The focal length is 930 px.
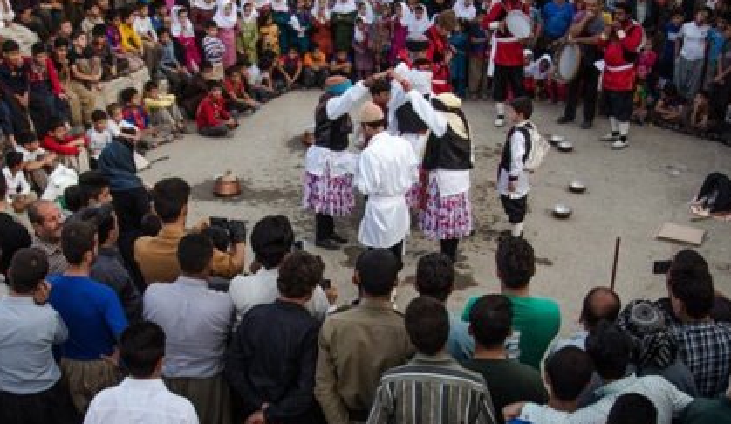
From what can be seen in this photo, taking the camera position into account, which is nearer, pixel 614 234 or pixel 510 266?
pixel 510 266

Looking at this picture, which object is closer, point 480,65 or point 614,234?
point 614,234

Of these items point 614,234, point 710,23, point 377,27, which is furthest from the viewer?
point 377,27

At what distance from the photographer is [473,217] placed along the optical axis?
9862mm

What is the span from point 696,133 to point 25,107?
847 cm

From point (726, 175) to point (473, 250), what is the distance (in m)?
3.82

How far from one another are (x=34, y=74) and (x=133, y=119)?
1.35m

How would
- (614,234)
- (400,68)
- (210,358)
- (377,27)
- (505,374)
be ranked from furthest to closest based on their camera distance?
1. (377,27)
2. (614,234)
3. (400,68)
4. (210,358)
5. (505,374)

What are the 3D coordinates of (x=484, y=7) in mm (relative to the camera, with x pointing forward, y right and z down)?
(14137, 1771, -3034)

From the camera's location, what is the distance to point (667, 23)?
503 inches

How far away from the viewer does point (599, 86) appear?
1269 centimetres

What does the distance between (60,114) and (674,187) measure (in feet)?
24.2

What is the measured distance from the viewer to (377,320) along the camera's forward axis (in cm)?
438

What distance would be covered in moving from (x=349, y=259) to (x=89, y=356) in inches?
163

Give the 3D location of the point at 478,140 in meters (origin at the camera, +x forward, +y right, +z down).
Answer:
(12.36, 1.50, -0.93)

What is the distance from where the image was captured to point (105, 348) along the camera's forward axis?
4997 millimetres

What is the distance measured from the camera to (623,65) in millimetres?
11807

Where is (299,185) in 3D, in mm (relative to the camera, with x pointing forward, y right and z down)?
(10795, -771, -298)

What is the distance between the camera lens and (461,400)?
3880 mm

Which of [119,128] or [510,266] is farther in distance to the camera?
[119,128]

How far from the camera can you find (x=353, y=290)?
27.0 feet

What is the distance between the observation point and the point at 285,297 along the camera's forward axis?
456cm

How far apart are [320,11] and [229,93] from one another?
246 cm
